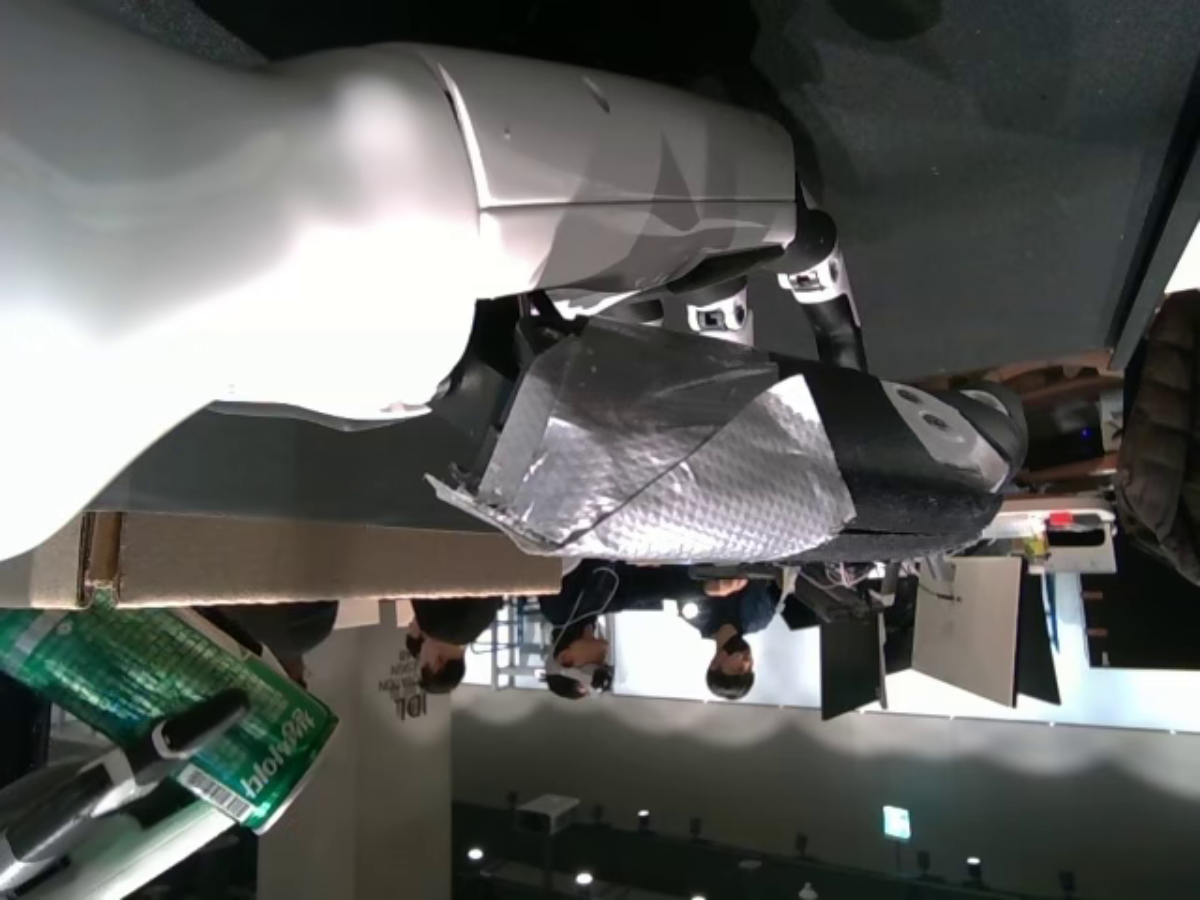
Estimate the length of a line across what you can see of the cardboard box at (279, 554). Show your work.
Real size ~ 2.2 cm
Edges: (279, 522), (280, 601)
Size in the image = sqrt((280 - 279)**2 + (601 - 522)**2) = 79 px
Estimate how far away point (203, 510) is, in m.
0.187
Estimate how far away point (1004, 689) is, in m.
1.434
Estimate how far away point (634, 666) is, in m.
3.796
